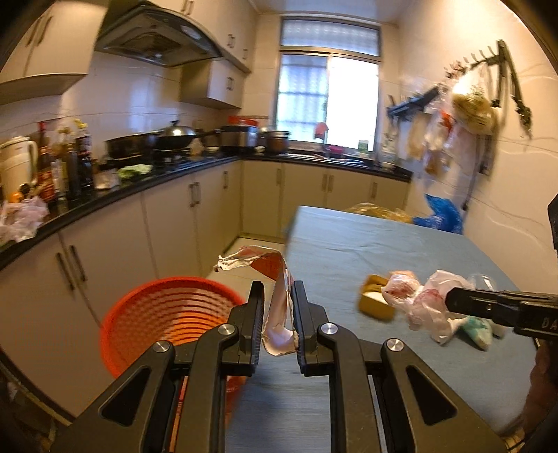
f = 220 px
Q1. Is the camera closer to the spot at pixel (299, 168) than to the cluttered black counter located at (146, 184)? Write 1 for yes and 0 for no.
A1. 0

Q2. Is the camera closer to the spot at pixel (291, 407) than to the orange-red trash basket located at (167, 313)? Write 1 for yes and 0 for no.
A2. 1

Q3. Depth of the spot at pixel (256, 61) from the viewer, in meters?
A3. Seen from the camera, the spot at pixel (256, 61) lies at a depth of 1.804 meters.

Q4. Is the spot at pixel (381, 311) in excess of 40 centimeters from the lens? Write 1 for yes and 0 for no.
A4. 0

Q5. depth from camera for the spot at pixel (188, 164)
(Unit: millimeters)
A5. Measured from the camera, the spot at pixel (188, 164) is 1061 millimeters away.

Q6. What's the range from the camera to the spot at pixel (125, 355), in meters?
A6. The spot at pixel (125, 355) has a depth from the camera of 0.200 meters.

